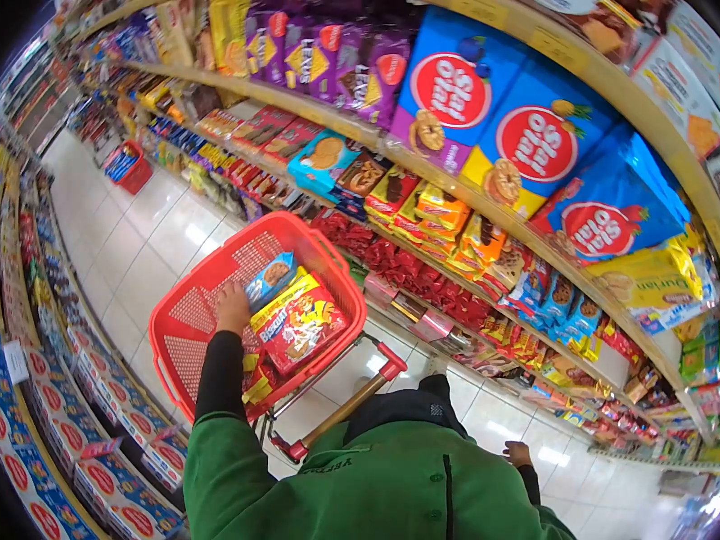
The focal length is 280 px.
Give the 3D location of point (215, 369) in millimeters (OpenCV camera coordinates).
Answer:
(-205, 138, 332)

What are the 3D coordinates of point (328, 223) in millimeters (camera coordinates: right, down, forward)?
(-79, -117, 689)

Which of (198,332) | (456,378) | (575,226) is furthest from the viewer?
(456,378)

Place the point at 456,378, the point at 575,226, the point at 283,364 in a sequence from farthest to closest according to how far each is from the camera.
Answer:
the point at 456,378 > the point at 283,364 > the point at 575,226

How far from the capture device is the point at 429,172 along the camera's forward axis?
14.37 inches

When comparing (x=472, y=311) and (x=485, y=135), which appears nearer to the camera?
(x=485, y=135)

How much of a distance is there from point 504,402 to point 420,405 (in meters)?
0.951

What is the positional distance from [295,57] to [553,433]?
5.935 ft

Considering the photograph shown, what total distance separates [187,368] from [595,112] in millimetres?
746

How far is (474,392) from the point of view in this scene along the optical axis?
1098 millimetres

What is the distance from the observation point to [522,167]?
27.3 centimetres

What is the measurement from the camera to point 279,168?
59.0 cm

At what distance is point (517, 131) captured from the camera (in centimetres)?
24.6

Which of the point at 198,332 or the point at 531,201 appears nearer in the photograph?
the point at 531,201

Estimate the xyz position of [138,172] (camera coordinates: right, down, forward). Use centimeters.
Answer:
(-128.3, -55.9, 113.1)

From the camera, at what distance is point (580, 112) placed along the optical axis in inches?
7.11

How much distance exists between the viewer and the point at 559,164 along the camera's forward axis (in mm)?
237

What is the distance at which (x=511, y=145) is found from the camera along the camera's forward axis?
26.3cm

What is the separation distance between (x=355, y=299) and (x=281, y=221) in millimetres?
208

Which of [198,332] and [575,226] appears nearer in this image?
[575,226]

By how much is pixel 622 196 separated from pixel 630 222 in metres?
0.041

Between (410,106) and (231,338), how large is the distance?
0.415m

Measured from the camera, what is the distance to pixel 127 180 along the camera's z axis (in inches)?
44.48
